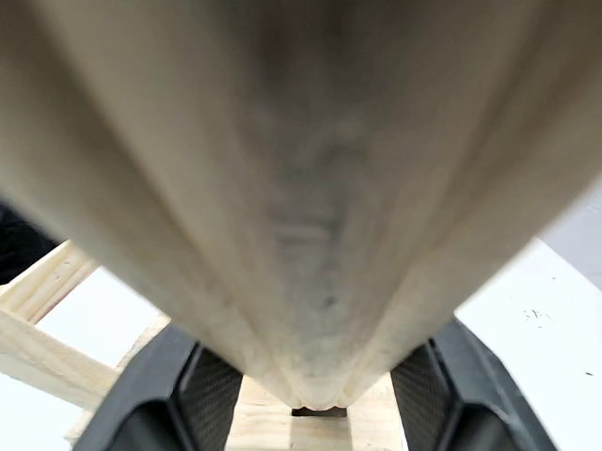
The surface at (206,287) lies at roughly 5.2 centimeters from the camera.
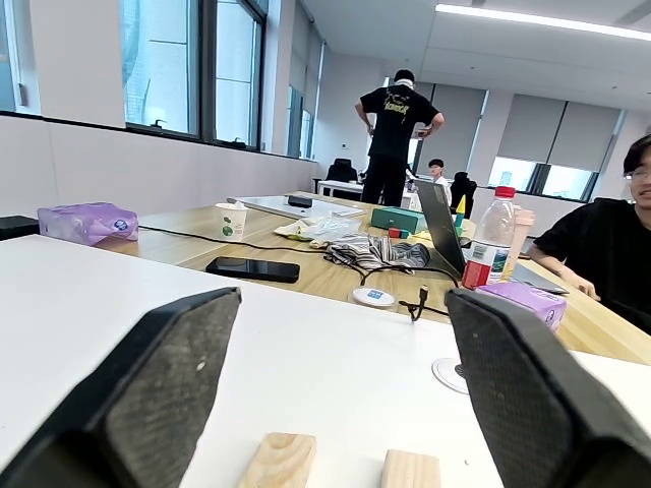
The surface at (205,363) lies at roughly 7.5 centimeters from the camera.
